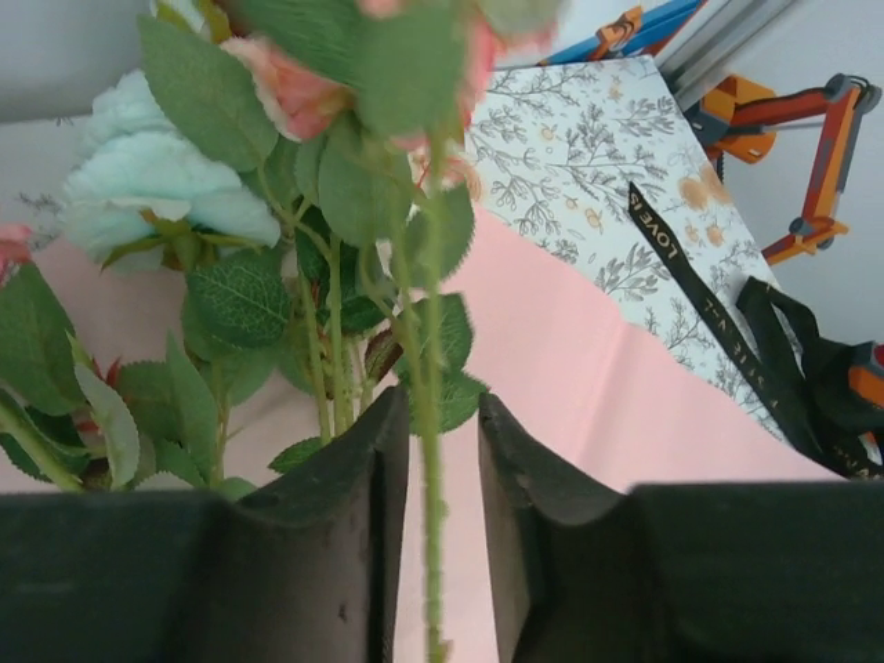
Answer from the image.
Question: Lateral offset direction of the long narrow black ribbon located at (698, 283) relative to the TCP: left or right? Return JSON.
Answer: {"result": "right"}

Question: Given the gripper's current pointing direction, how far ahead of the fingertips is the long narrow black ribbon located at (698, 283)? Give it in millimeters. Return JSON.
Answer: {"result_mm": 202}

